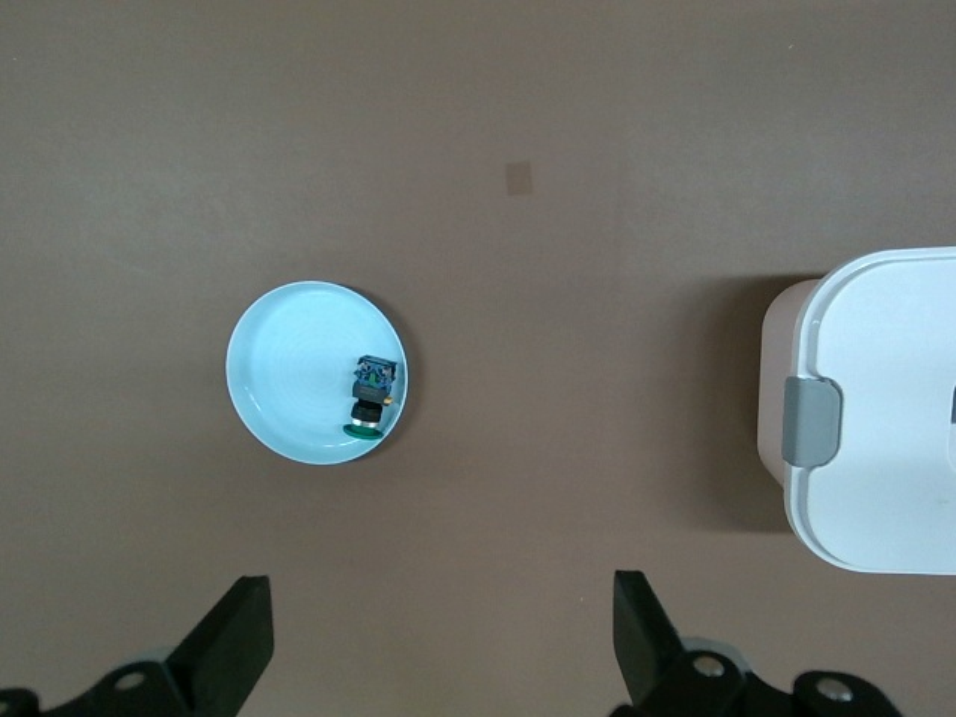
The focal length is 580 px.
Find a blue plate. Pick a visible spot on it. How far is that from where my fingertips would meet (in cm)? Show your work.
Where the fingertips would meet: at (446, 583), depth ~ 16.4 cm
Blue plate: at (284, 374), depth ~ 59.0 cm
Ahead = object depth - fingertip depth = 59.0 - 16.4 = 42.6 cm
Right of the fingertips ~ -19.2 cm
Down from the fingertips ~ -5.3 cm
Total distance = sqrt(ahead**2 + right**2 + down**2) = sqrt(42.6**2 + (-19.2)**2 + (-5.3)**2) = 47.0 cm
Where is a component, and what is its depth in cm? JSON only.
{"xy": [369, 396], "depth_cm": 55.7}
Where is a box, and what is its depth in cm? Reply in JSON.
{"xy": [882, 478], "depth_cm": 41.3}
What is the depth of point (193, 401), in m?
0.606
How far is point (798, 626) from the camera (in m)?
0.592
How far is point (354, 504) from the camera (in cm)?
61.0
